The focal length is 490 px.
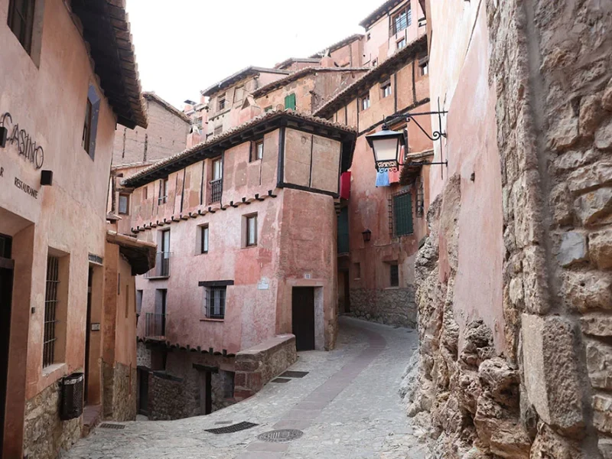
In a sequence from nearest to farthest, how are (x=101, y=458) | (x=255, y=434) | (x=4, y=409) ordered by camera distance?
(x=4, y=409)
(x=101, y=458)
(x=255, y=434)

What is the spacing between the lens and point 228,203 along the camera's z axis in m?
17.6

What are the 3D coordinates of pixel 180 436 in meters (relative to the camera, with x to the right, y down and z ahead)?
(-2.14, 3.55, 8.38)

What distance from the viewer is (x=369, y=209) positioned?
24.2 meters

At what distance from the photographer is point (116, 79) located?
881 cm

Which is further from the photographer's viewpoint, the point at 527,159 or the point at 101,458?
the point at 101,458

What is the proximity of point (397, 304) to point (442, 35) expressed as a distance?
50.4 feet

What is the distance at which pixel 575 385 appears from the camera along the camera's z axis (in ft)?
7.21

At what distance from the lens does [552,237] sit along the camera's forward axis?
2.42 metres

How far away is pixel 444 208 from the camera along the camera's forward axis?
20.6 ft

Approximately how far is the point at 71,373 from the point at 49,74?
4.29 meters

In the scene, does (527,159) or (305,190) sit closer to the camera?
(527,159)

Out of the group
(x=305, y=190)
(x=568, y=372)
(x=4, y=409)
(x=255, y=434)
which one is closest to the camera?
(x=568, y=372)

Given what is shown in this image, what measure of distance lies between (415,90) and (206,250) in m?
10.8

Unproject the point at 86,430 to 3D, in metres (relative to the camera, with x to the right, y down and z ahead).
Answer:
(-3.59, 3.29, 8.01)

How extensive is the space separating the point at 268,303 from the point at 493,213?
1238 cm

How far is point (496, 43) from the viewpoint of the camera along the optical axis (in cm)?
323

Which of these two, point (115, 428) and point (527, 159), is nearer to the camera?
point (527, 159)

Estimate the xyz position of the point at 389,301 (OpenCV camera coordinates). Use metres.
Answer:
(3.74, 3.25, 21.98)

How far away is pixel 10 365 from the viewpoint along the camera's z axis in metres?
5.40

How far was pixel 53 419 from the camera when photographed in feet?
21.1

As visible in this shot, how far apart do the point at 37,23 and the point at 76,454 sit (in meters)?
5.80

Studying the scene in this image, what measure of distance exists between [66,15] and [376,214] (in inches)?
724
